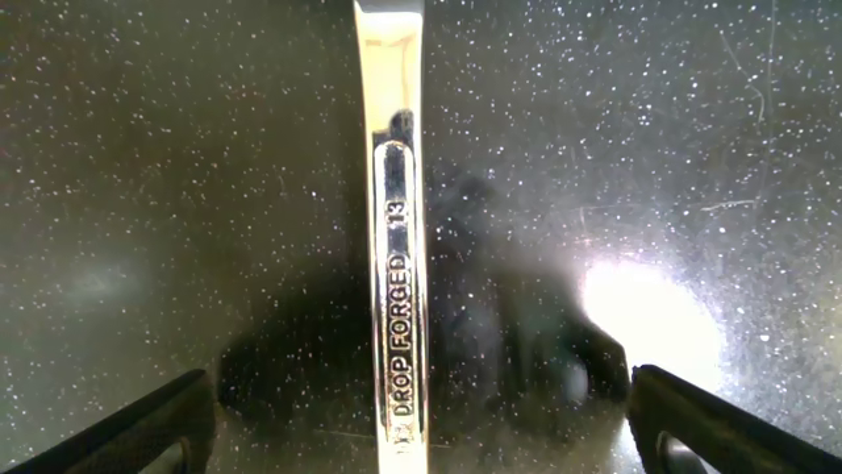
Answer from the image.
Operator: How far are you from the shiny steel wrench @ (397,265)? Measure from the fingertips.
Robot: Approx. 1.2 in.
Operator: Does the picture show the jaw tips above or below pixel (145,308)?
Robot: Below.
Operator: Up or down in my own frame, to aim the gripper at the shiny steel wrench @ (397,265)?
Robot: Up.
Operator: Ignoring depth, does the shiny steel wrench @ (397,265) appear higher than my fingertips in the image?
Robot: Yes.
